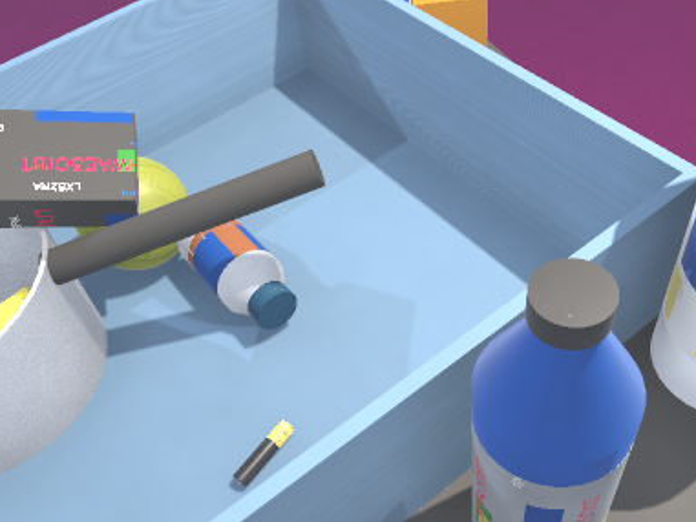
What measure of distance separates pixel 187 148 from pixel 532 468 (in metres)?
0.456

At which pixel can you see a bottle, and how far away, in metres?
(242, 272), 0.479 metres

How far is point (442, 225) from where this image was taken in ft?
1.779

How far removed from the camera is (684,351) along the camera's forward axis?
1.316 ft

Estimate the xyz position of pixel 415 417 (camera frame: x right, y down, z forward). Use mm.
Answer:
(31, 72, 332)

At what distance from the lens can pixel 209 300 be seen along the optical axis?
525mm

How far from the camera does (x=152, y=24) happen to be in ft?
1.915

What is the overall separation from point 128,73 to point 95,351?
23.0cm

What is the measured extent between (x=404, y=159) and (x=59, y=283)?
0.280 metres

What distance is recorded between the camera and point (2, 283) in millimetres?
558

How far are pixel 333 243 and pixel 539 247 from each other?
0.487 ft

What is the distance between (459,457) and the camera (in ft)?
1.297

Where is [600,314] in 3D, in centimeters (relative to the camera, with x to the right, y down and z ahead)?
(8.2, 1.8, 23.5)

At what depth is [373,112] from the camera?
636mm

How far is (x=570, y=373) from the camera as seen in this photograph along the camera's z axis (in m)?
0.252
